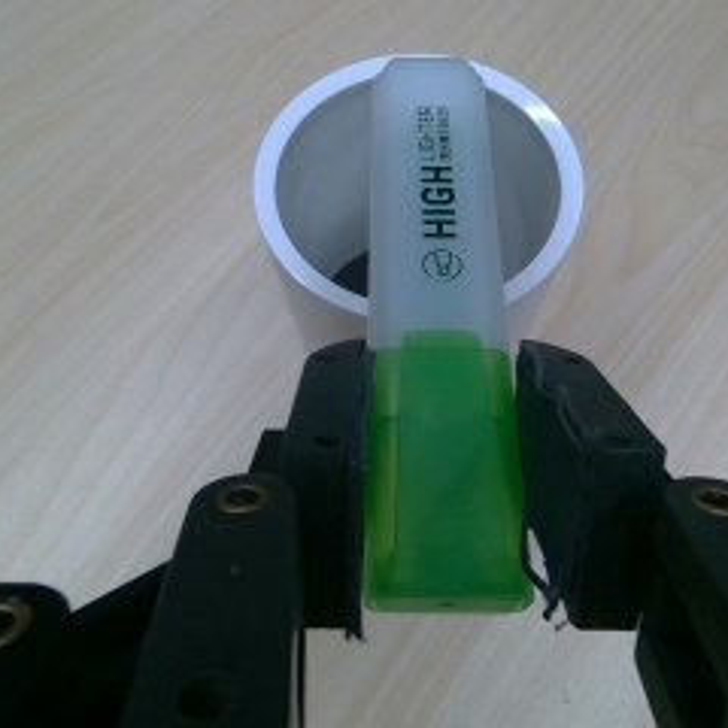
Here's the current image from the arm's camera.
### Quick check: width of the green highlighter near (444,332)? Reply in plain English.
Just about 0.8 inches.

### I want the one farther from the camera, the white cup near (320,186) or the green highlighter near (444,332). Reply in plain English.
That's the white cup.

